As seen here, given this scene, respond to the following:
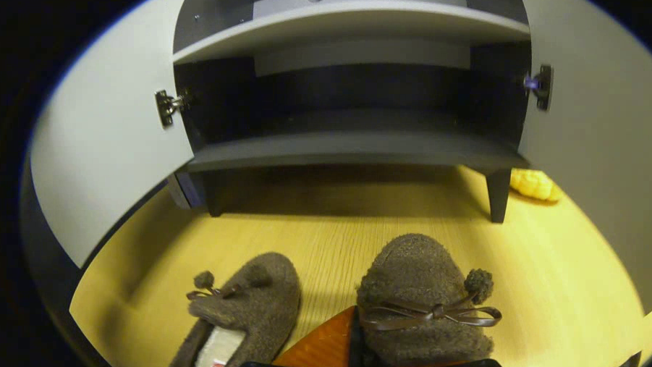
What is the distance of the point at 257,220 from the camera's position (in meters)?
0.363

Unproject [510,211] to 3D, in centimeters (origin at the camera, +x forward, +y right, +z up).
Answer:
(27.9, 29.2, -4.1)

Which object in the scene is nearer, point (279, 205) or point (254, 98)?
point (279, 205)

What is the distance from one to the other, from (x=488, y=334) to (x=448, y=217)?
0.661 feet

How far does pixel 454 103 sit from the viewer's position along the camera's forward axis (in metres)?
0.444

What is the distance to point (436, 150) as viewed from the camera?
0.228 m

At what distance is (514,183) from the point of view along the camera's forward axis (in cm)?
30.2

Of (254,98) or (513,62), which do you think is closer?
(513,62)

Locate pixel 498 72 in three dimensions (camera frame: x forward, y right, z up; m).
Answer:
(0.229, 0.237, 0.200)

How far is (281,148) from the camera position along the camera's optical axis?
0.285m

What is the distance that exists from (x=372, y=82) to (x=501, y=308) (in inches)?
20.85

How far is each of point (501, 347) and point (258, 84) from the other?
0.705 meters

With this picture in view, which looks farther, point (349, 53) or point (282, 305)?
point (349, 53)

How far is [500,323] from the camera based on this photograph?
0.134 m

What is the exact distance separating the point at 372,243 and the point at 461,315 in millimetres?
198

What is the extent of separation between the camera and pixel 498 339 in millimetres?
118

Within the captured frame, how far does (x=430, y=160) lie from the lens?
229 millimetres
